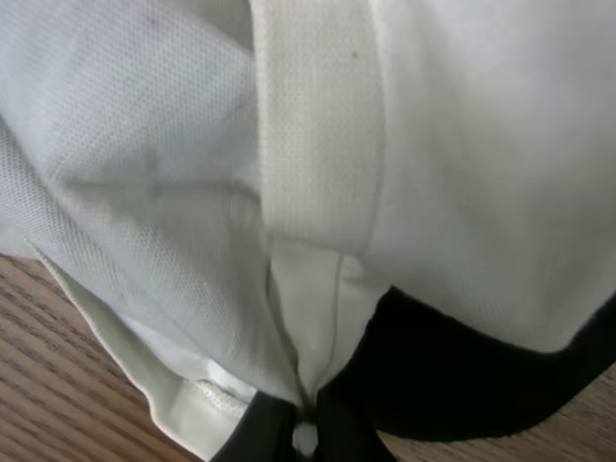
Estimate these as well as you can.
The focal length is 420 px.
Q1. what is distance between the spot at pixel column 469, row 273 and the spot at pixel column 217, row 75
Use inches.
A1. roughly 2.9 in

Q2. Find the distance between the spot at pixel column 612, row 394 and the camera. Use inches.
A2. roughly 5.4 in

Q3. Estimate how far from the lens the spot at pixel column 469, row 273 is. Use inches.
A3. roughly 4.0 in

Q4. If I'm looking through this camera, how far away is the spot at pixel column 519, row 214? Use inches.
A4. roughly 4.1 in

